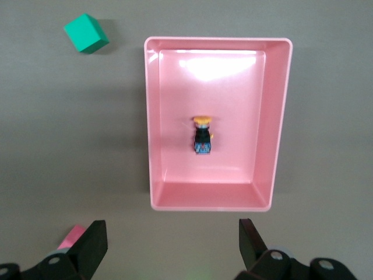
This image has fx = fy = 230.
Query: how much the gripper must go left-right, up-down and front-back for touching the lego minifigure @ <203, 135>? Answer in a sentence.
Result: Travel 0.046 m to the right, 0.034 m up and 0.325 m forward.
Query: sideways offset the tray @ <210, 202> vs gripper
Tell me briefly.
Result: 0.060 m to the right, approximately.
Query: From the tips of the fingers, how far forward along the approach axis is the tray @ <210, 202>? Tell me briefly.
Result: 0.301 m ahead.
